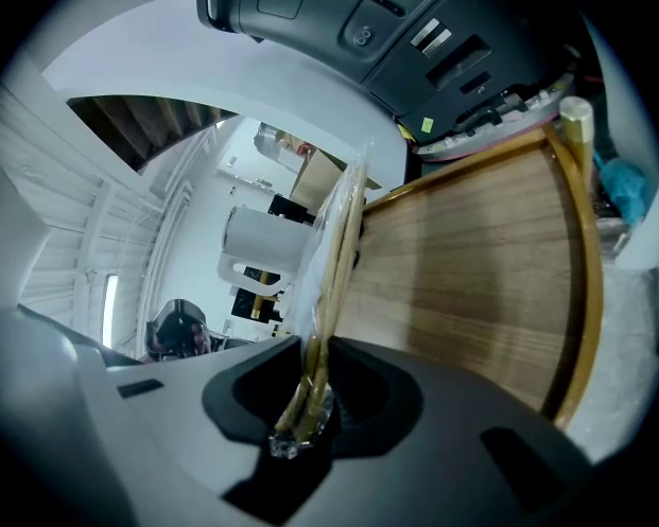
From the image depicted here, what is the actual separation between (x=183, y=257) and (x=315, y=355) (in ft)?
11.24

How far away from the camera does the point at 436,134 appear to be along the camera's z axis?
42.5 cm

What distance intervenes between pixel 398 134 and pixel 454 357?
0.91 m

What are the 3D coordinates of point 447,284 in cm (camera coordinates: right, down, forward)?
(11.4, 2.1, 13.7)

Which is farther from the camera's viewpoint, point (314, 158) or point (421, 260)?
point (314, 158)

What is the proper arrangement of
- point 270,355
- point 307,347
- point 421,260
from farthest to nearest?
1. point 421,260
2. point 307,347
3. point 270,355

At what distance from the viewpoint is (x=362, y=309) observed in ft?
0.80

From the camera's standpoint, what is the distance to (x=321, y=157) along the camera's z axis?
0.60m

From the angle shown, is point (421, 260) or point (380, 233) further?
point (380, 233)

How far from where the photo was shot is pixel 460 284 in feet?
0.41

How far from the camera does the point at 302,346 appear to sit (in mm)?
98

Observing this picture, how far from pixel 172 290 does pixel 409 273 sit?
3636 mm

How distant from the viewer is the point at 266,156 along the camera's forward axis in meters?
1.58

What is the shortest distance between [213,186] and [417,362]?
11.963ft

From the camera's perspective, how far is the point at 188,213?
228.5 cm

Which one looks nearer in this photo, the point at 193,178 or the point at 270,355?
the point at 270,355

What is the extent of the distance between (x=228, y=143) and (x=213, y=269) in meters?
2.60

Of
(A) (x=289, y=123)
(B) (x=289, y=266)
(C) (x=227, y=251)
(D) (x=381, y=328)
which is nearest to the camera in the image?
(D) (x=381, y=328)

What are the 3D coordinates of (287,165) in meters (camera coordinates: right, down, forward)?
(-0.373, -0.881, 1.277)

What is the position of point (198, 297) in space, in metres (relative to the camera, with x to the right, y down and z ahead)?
(-2.388, 0.639, 2.397)

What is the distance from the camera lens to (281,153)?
3.724 feet

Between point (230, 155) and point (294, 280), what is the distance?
3613 mm

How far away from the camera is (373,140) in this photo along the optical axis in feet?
1.82
